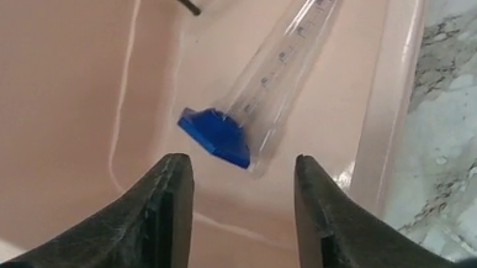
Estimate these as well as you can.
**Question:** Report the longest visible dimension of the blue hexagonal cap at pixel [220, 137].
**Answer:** approx. 2.0 inches

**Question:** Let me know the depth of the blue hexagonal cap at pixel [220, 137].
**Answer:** approx. 12.6 inches

